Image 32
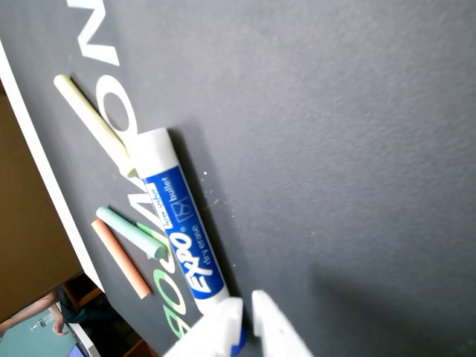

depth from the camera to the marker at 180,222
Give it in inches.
Roughly 4.5 inches.
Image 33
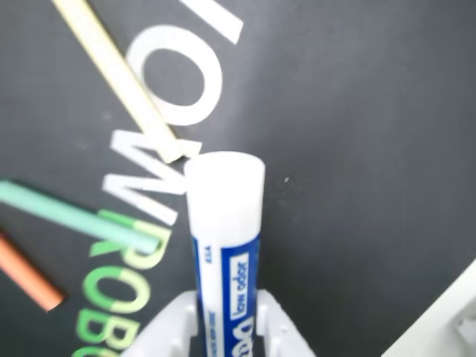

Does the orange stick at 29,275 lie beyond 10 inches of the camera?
No.
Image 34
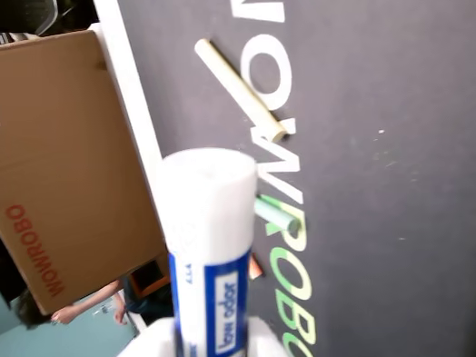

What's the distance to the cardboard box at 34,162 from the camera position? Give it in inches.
Roughly 17.4 inches.
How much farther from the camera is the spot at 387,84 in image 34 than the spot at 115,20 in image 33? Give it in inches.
0.8 inches.
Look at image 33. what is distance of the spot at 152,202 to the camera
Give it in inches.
Roughly 5.3 inches.
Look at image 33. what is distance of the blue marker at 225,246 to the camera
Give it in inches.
Roughly 3.3 inches.
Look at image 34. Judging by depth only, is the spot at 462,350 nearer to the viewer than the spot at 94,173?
Yes.
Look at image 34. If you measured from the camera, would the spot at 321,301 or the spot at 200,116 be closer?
The spot at 321,301.
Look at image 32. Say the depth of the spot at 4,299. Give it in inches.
Roughly 16.9 inches.
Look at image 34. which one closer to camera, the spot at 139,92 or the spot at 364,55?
The spot at 364,55.
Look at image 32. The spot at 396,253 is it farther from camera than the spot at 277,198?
No.
